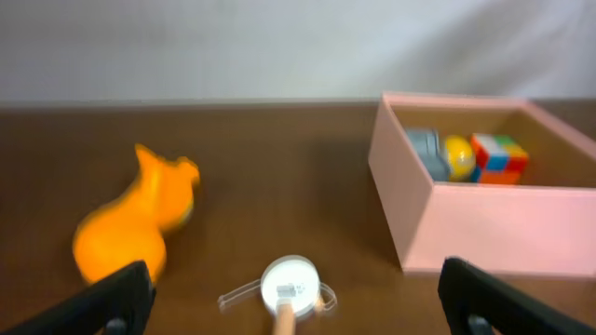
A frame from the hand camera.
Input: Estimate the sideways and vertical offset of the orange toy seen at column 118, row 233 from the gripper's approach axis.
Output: 14.1 centimeters left, 7.7 centimeters down.
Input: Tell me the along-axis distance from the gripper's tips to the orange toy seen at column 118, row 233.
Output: 11.8 centimeters.
